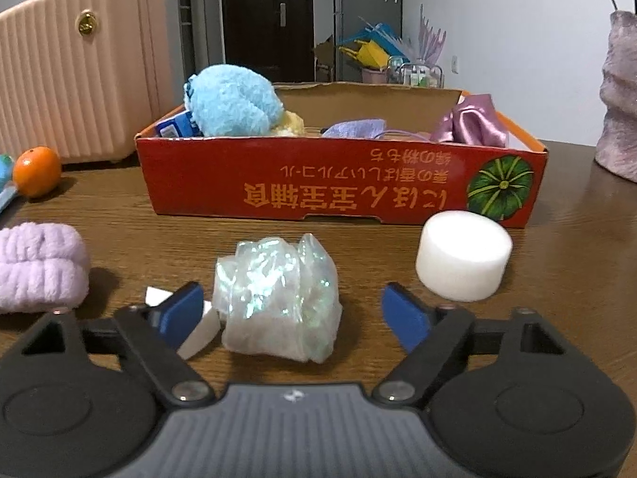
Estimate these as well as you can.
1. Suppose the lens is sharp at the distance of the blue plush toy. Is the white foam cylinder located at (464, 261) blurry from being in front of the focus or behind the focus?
In front of the focus
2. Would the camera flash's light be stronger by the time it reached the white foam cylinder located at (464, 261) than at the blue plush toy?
Yes
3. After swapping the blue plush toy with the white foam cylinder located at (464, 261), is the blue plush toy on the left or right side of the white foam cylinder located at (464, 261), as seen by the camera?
Right
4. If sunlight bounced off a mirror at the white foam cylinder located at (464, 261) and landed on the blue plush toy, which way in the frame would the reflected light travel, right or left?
Left
